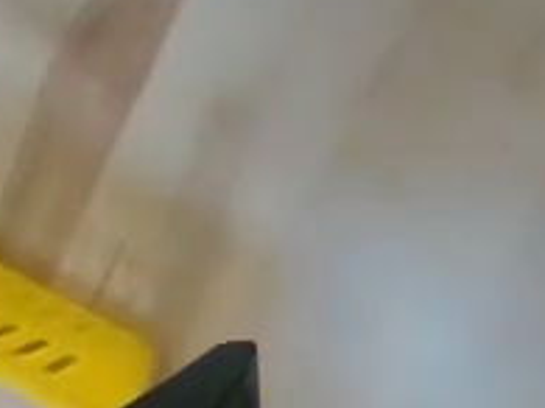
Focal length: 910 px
Please give distance of point x=515, y=135 from point x=60, y=57. [cm]
Answer: 10.4
Estimate the camera's range to point x=496, y=278. [cm]
Answer: 19.2
What is the distance between the camera and point x=515, y=135 (cm)?
Answer: 18.5
What's the distance to point x=389, y=311 from the camera position (cm)?
Answer: 20.1
How far off is point x=266, y=20 from whoever took this picture (cm)?
Answer: 19.7
